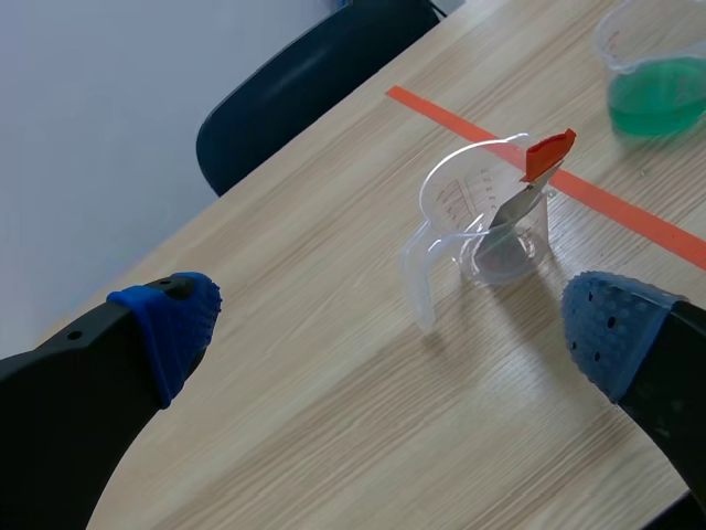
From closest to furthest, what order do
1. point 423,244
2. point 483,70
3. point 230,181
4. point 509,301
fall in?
point 423,244 < point 509,301 < point 483,70 < point 230,181

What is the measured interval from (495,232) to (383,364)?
0.145 m

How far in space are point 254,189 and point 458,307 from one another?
371 millimetres

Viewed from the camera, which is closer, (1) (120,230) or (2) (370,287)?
(2) (370,287)

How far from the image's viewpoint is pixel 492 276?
349 millimetres

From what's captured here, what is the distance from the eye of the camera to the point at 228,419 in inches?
15.83

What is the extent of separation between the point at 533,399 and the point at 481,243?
4.43 inches

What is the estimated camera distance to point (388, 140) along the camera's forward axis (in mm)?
534

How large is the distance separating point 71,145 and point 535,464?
2.727 feet

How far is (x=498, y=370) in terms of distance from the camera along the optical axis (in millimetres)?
316

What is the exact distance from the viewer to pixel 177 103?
0.981 meters

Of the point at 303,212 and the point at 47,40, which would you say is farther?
the point at 47,40

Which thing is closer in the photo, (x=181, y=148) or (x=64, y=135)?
(x=64, y=135)

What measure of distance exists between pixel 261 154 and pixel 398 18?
0.293m

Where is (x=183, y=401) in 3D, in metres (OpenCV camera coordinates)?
(-0.176, 0.130, 0.441)

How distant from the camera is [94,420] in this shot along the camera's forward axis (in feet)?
0.247

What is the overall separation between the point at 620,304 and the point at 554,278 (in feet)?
0.878

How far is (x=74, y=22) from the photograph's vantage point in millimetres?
784

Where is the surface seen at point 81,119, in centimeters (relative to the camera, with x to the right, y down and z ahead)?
(-48.7, -27.3, 75.9)

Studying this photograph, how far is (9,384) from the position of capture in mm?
60

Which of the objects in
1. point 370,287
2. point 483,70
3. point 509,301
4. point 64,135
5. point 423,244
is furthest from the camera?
point 64,135

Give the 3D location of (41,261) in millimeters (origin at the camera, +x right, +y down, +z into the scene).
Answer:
(-483, -20, 658)

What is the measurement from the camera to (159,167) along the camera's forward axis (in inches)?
35.46
